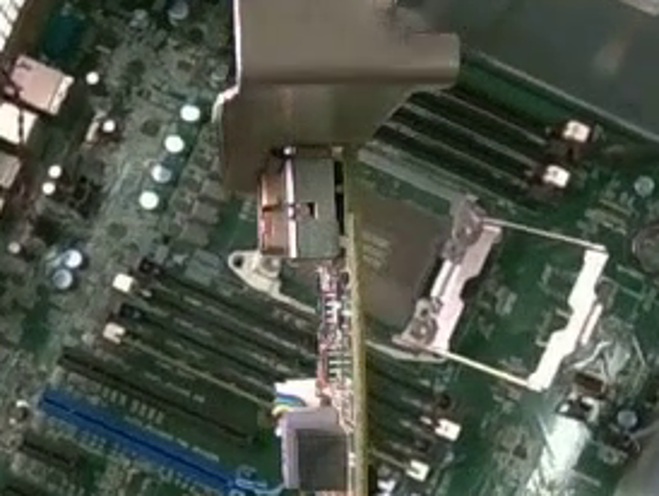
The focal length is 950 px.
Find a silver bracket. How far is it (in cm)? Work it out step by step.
Position in the image: (335, 54)
Opposite edges: (236, 61), (458, 61)
Size in pixels = 458 - 236 = 222 px
Physical size ≈ 2.6 cm
Depth = focal length × physical size / size in pixels = 950 × 2.6 / 222 = 11.1 cm
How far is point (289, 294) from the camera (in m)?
0.406
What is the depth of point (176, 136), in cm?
40.7
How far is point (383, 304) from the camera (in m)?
0.406
